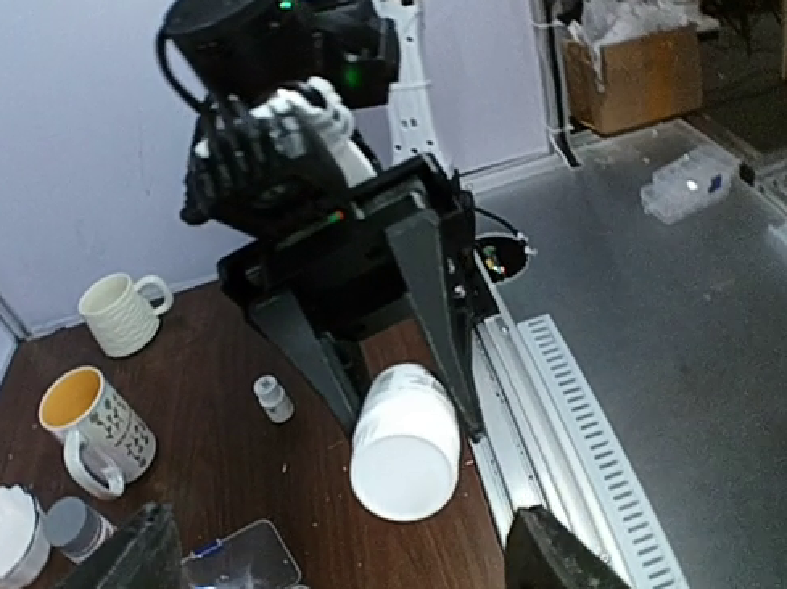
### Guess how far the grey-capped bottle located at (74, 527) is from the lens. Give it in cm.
39.3 cm.

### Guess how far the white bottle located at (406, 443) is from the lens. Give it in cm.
13.4 cm.

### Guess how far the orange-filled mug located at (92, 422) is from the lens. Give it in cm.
49.3 cm.

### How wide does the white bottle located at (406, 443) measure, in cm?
3.0 cm.

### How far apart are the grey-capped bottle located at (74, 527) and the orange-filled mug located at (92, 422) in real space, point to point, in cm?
12.2 cm.

